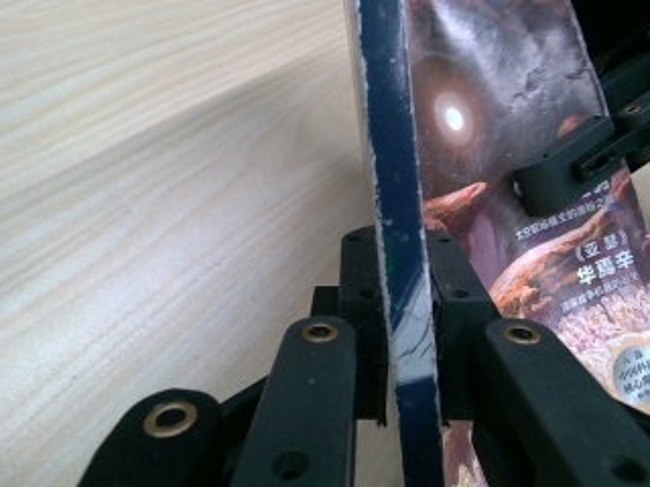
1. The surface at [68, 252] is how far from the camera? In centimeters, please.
18.5 cm
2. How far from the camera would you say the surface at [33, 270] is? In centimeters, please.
17.8 cm
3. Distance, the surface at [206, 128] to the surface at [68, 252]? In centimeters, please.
9.8 cm
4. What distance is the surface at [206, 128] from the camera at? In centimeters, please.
24.6 cm
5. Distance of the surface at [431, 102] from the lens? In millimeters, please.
161 mm
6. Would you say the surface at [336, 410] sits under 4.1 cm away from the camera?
No
